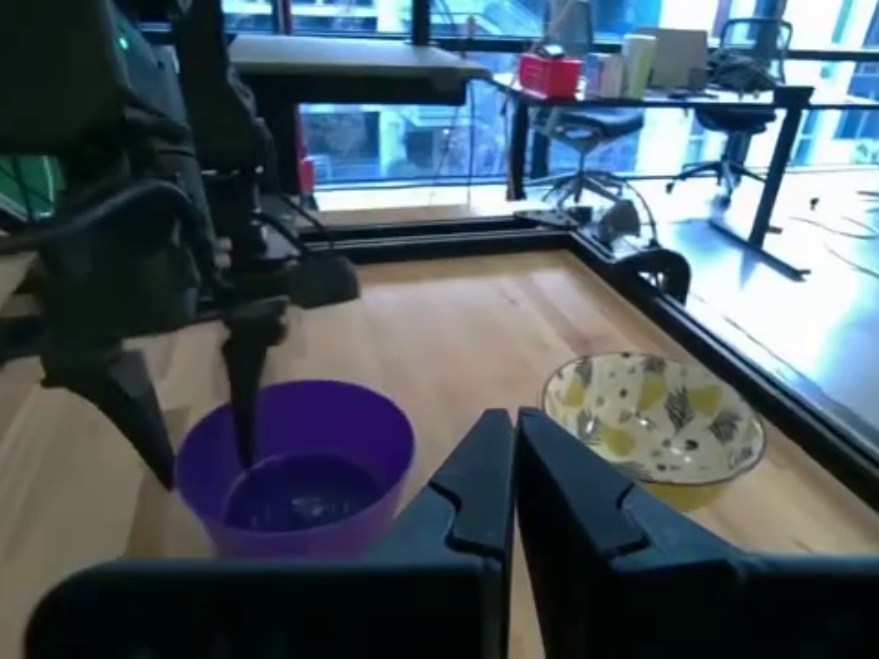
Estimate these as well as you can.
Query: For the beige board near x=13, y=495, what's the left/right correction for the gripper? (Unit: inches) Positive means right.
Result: -10.2
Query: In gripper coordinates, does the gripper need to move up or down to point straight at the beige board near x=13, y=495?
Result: down
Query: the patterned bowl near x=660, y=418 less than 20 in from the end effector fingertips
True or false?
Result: true
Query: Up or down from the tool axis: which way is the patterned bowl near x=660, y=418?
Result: down
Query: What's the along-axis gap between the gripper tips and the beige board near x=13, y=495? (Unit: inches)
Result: 7.0
